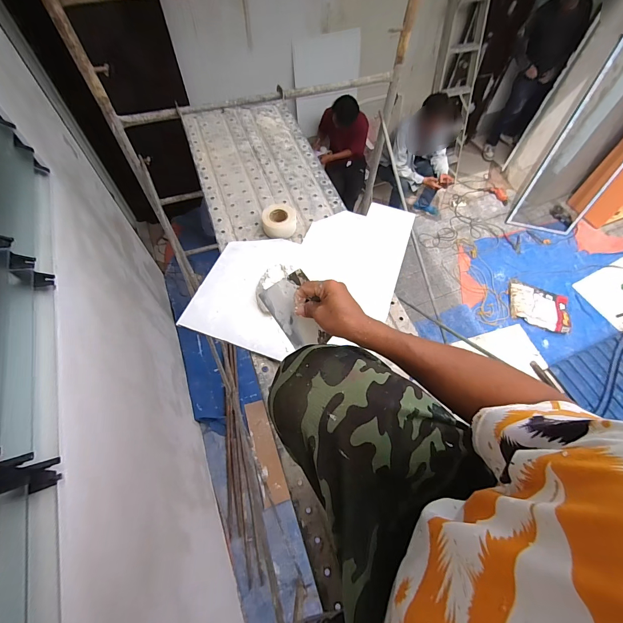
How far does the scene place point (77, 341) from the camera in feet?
3.786

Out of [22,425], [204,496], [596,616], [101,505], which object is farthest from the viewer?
[204,496]

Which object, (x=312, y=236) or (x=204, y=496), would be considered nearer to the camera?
(x=312, y=236)

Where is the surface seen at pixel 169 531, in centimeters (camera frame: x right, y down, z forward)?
(-61.8, 95.7, 139.7)

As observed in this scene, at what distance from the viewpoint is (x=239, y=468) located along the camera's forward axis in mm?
2501

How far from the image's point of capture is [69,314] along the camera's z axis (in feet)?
3.868

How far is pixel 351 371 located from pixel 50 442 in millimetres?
952

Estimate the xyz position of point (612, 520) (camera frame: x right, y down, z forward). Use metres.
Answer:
(0.126, 0.088, 0.135)

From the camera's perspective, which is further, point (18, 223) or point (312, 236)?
point (18, 223)

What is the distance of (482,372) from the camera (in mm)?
386

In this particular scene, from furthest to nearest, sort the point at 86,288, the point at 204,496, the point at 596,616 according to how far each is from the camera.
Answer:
the point at 204,496 > the point at 86,288 > the point at 596,616

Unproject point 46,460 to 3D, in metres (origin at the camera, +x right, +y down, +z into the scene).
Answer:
(-0.671, 0.378, 0.811)

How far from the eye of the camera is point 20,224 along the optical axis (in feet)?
3.819

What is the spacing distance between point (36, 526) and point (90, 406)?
17.16 inches

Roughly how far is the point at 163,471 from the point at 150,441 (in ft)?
0.496

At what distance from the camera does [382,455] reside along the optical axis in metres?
0.319

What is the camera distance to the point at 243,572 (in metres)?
2.219

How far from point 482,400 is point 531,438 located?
0.143 metres

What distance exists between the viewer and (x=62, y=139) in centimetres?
195.2

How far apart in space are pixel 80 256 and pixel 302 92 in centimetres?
134.1

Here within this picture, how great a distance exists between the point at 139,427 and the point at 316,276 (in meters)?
1.086

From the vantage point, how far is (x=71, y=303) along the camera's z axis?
1.238 m

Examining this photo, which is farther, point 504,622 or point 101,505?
point 101,505
